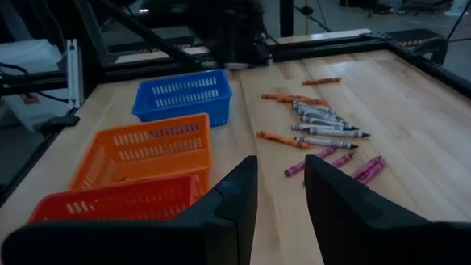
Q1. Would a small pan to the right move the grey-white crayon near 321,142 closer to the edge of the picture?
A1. no

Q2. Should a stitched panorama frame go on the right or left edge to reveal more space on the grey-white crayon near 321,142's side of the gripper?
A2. right

